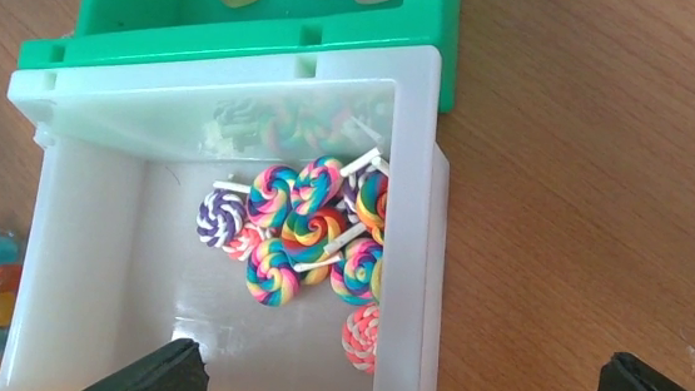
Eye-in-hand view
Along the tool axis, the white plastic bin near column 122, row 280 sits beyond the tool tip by 4 inches.
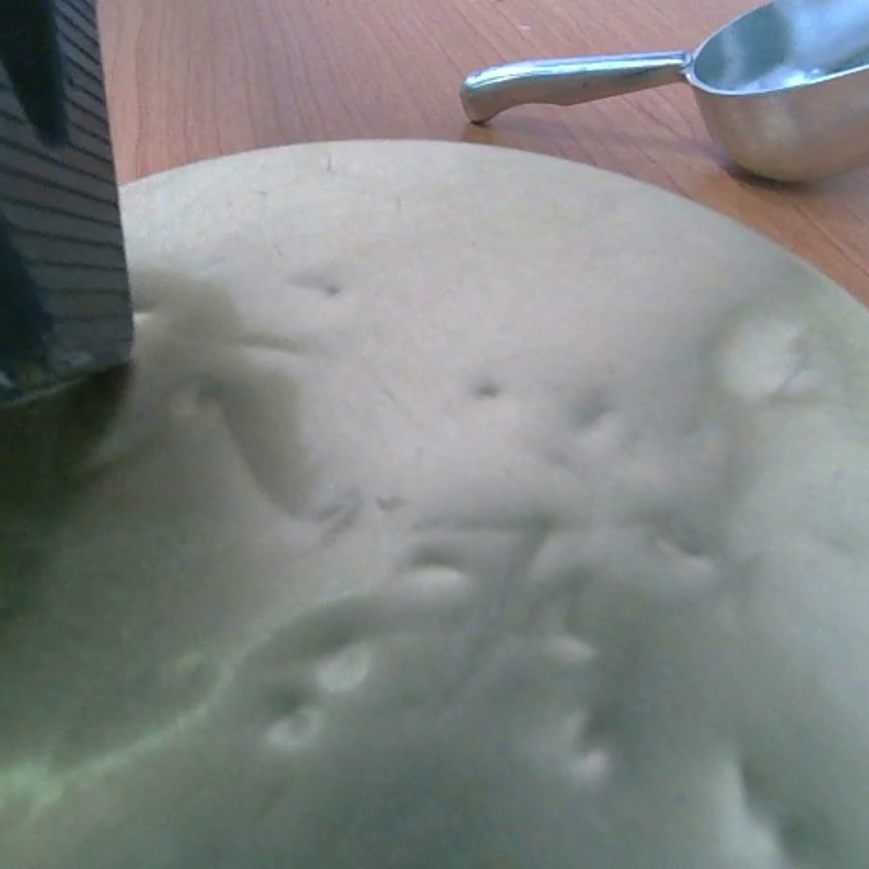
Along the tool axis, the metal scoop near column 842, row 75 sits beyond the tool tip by 4 inches.
